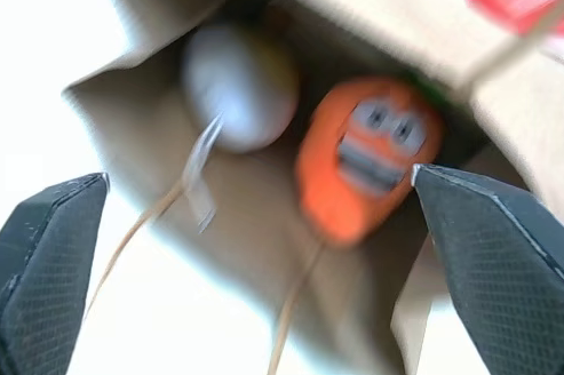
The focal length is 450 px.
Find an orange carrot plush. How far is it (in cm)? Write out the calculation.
Pixel: (374, 127)
Edges: (311, 219), (410, 86)
Size in the image = √((410 - 311)² + (219 - 86)²) = 166 px
Physical size ≈ 7.3 cm
Distance = focal length · physical size / size in the image = 450 · 7.3 / 166 = 19.8 cm
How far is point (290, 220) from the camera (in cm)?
20.9
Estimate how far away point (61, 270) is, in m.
0.073
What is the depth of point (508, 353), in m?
0.070
